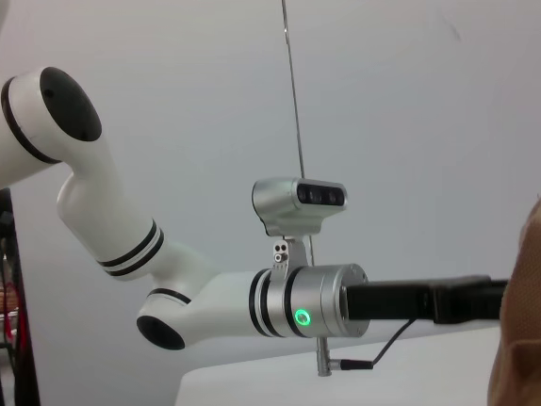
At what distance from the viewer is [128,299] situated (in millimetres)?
882

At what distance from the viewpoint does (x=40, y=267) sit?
0.88 metres

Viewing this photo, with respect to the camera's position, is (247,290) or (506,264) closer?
(247,290)

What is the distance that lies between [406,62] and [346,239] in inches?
11.04

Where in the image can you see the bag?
[538,315]

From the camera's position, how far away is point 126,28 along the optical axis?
862 millimetres

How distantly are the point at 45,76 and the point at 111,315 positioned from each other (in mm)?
481

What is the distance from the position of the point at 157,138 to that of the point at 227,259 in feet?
0.70

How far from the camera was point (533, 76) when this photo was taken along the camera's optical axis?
2.763 feet

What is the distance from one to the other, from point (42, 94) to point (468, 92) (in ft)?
2.00

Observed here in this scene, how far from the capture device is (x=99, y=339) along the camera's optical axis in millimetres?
888

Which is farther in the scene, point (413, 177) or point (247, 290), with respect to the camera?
point (413, 177)

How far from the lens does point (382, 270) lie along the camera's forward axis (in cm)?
88.8

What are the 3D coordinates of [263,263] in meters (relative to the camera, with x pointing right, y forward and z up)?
(-0.011, 0.894, -0.095)

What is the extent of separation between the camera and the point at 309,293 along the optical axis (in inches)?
20.80

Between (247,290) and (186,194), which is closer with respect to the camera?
(247,290)

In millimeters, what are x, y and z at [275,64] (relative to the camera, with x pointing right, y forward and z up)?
(8, 861, 208)

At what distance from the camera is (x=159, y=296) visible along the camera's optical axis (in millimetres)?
614
